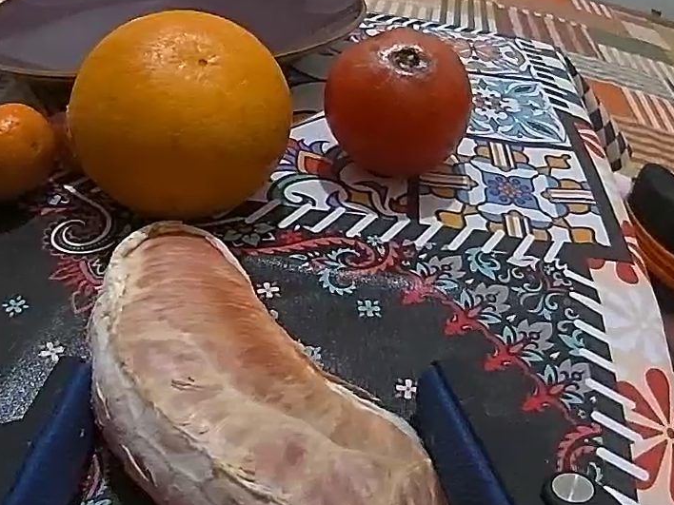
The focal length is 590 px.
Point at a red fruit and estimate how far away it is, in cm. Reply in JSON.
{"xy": [400, 91], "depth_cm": 16.6}
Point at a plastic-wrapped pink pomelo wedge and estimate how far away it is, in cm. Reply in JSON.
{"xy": [278, 469], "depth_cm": 8.8}
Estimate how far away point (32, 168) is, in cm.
16.6
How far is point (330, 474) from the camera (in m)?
0.089
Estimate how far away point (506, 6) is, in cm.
99.1
